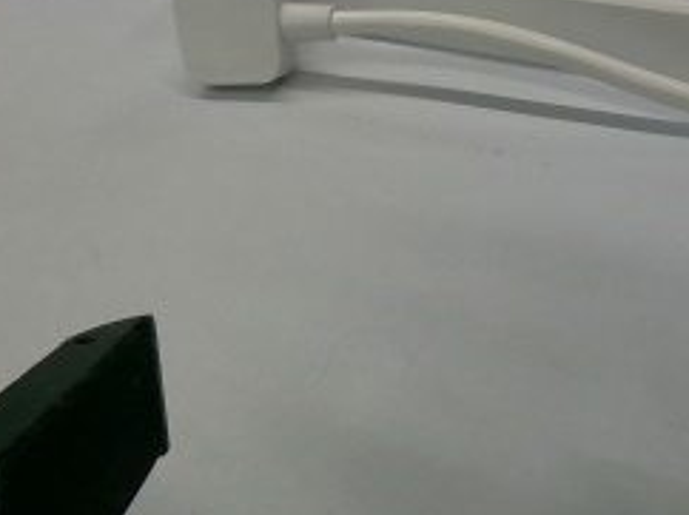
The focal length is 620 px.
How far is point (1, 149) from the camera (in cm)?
20.8
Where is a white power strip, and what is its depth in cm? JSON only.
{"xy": [670, 27], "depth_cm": 17.9}
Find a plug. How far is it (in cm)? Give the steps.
Location: (240, 24)
Opposite edges: (177, 24), (328, 24)
Apparent size = 328 - 177 = 151 px
Real size ~ 5.0 cm
Depth = focal length * real size / apparent size = 620 * 5.0 / 151 = 20.5 cm
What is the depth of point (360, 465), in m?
0.126
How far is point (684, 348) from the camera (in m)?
0.136
